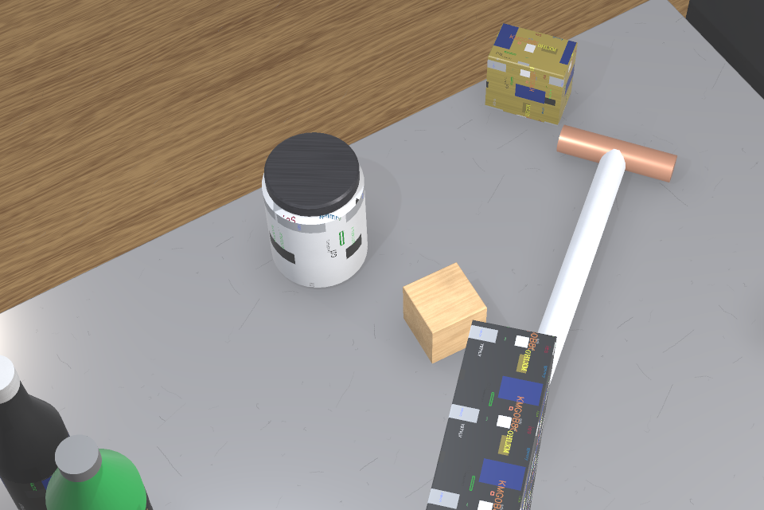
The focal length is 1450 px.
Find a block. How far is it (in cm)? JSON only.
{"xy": [442, 311], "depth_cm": 123.4}
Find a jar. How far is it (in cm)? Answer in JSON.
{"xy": [315, 209], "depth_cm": 121.1}
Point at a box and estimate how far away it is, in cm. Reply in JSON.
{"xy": [530, 74], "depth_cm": 136.1}
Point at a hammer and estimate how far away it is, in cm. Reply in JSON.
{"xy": [594, 216], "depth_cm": 131.8}
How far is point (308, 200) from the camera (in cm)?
121.2
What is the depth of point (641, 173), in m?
1.362
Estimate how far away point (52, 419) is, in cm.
107.4
